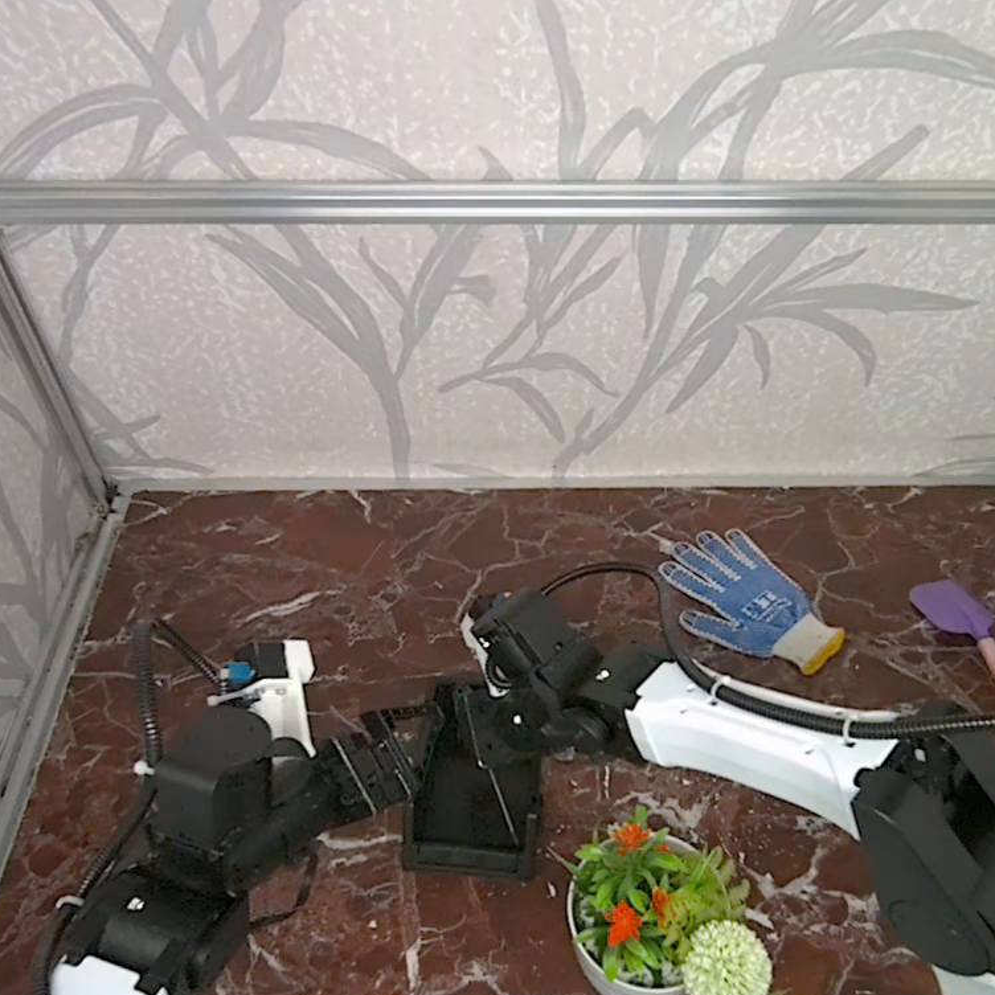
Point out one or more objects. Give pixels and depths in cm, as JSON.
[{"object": "black plastic bin", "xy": [473, 811], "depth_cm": 96.7}, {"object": "potted artificial flower plant", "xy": [654, 928], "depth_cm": 72.4}, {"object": "purple pink silicone spatula", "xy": [946, 602], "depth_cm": 111.2}, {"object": "blue dotted work glove", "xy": [761, 611], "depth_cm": 110.8}]
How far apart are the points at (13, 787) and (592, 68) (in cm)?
91.0
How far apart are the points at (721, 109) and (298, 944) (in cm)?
86.6
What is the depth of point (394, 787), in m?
0.69
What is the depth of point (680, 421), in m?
1.21
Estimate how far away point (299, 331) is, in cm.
110.5
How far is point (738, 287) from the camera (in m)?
1.07
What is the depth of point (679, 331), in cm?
111.7
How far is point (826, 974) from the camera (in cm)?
85.9
